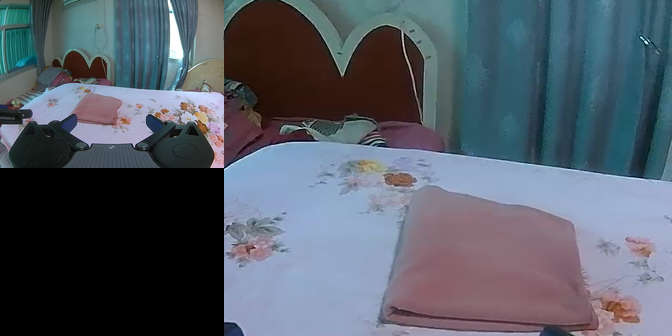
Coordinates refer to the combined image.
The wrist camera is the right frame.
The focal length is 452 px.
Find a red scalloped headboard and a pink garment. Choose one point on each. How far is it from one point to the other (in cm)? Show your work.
Red scalloped headboard: at (307, 54), depth ≈ 177.1 cm
Pink garment: at (485, 262), depth ≈ 61.5 cm
Gap across the image ≈ 89.8 cm
Depth gap = 177.1 - 61.5 = 115.6 cm
Distance = √(gap across the image² + depth gap²) = √(89.8² + 115.6²) = 146.4 cm
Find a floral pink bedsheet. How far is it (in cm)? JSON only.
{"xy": [313, 272], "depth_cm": 61.0}
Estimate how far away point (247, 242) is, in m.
0.661
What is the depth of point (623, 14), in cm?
131.9
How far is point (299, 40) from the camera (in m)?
1.751
